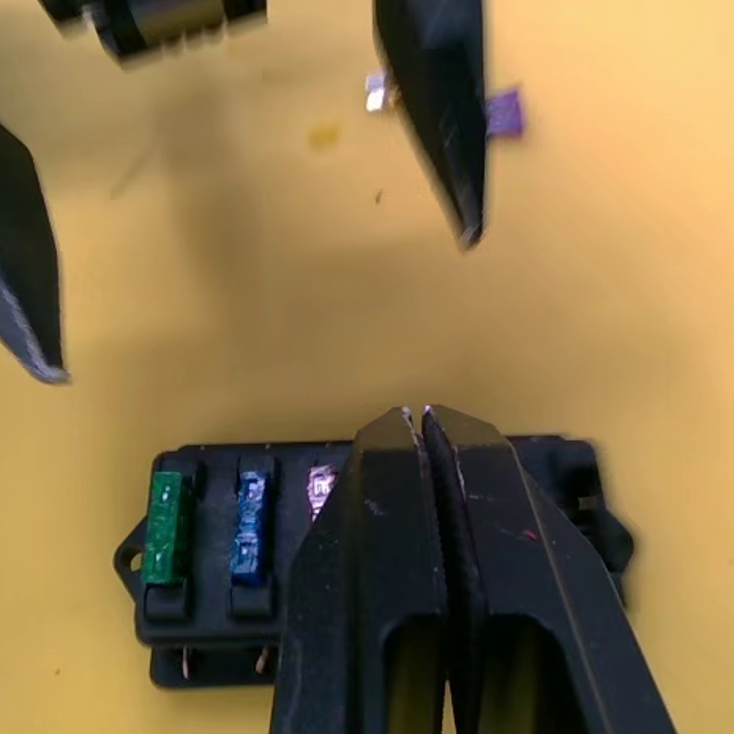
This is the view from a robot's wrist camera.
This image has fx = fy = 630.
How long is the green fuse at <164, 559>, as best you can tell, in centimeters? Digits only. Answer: 2.1
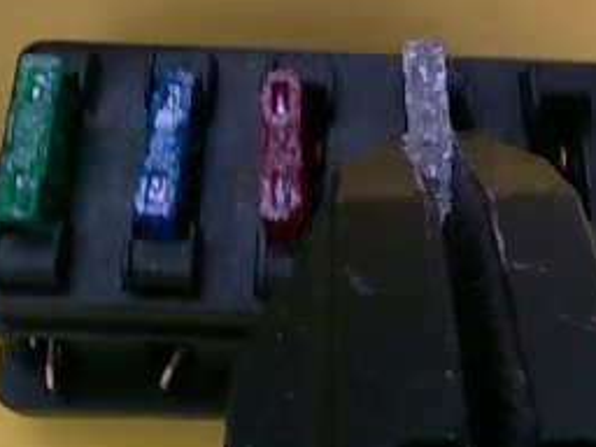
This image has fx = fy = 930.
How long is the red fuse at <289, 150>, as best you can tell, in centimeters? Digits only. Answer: 2.1
